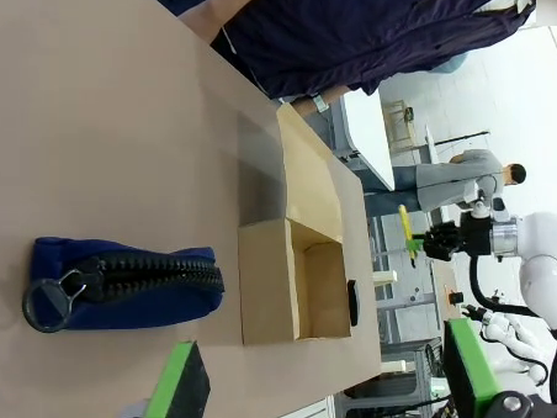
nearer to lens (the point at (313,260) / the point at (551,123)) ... The point at (313,260)
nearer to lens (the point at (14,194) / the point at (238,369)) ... The point at (14,194)
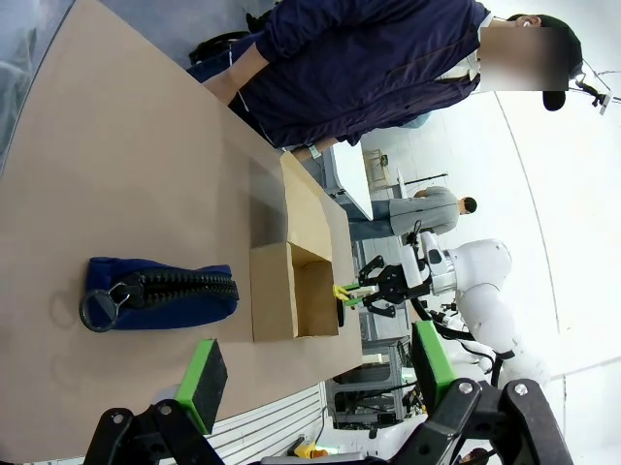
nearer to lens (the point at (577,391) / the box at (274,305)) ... The box at (274,305)
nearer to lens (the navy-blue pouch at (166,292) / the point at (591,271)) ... The navy-blue pouch at (166,292)
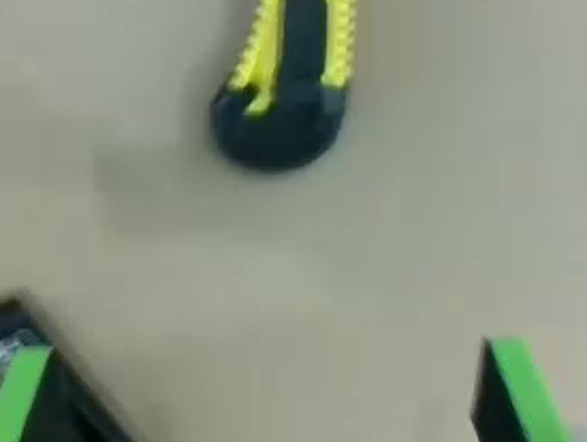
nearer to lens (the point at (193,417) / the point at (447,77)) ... The point at (447,77)
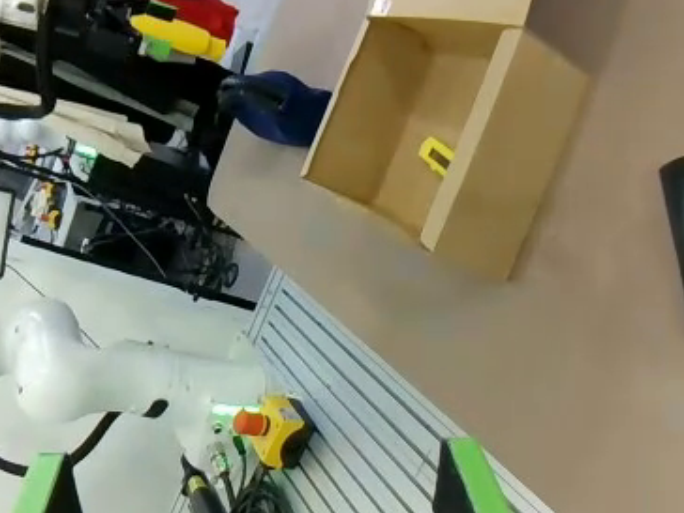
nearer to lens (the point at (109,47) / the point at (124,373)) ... The point at (124,373)
